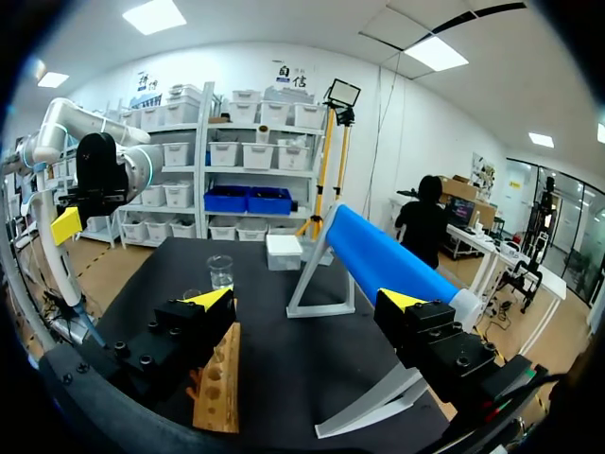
Looking at the spot at pixel (387, 278) and the spot at pixel (225, 176), what sits nearer the lens is the spot at pixel (387, 278).
Looking at the spot at pixel (256, 118) and the spot at pixel (357, 183), what sits nearer the lens is the spot at pixel (256, 118).
Looking at the spot at pixel (413, 98) and the spot at pixel (221, 237), what sits nearer the lens is the spot at pixel (221, 237).
The camera sees the spot at pixel (143, 245) at a depth of 1.86 meters.
